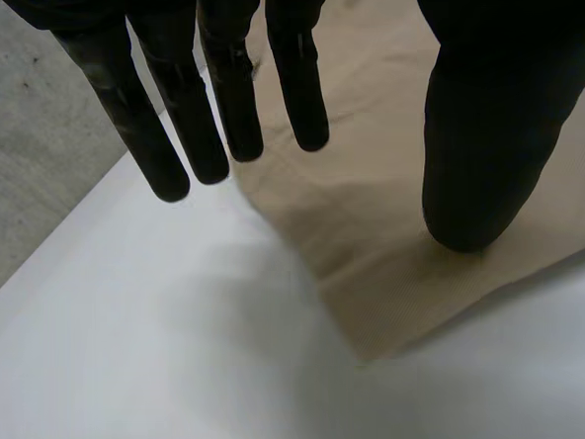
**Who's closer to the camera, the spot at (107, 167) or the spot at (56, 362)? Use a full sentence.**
Measured from the camera, the closer of the spot at (107, 167) and the spot at (56, 362) is the spot at (56, 362).

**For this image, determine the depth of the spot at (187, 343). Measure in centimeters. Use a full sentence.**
The depth of the spot at (187, 343) is 19.0 centimetres.

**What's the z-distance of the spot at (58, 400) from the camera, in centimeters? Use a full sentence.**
The estimated depth of the spot at (58, 400) from the camera is 21.3 centimetres.

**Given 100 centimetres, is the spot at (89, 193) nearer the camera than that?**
Yep.

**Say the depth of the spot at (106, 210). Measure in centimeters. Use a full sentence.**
By my estimate, the spot at (106, 210) is 43.8 centimetres from the camera.

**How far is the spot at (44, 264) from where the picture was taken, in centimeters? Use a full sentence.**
The estimated depth of the spot at (44, 264) from the camera is 43.4 centimetres.

